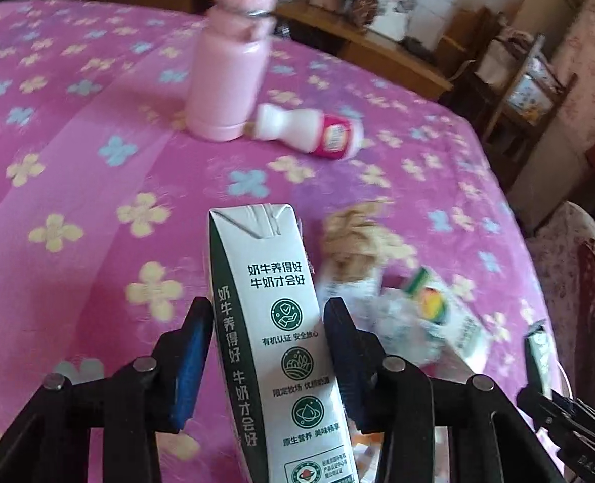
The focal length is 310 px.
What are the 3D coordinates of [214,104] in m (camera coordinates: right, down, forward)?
(-0.075, -0.127, 0.260)

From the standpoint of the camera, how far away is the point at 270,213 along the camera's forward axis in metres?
0.116

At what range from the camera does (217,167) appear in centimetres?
27.5

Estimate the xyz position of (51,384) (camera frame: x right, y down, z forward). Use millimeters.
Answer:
(-63, 39, 56)

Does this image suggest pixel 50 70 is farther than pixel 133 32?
No

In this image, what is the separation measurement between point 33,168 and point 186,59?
0.948ft

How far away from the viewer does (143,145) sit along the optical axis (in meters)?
0.257

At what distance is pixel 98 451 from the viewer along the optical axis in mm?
119

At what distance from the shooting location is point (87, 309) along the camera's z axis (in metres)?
0.163

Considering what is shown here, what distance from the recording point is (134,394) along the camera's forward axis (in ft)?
0.199

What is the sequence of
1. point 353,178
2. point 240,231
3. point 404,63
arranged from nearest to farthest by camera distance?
1. point 240,231
2. point 353,178
3. point 404,63

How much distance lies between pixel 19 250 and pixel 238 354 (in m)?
0.191

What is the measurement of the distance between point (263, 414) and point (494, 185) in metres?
0.620

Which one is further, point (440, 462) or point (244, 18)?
point (244, 18)

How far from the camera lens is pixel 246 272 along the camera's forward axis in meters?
0.105

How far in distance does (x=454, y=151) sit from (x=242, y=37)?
472 millimetres

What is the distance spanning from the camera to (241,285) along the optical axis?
10.3 centimetres

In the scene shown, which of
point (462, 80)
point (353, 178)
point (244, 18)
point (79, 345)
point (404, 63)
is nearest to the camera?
point (79, 345)

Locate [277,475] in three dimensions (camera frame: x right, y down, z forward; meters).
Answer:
(-0.004, 0.080, 0.084)

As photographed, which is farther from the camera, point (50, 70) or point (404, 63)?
point (404, 63)

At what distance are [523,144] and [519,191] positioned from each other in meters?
0.271

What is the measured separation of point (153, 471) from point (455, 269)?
34.5 centimetres

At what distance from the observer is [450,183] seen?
0.439 m
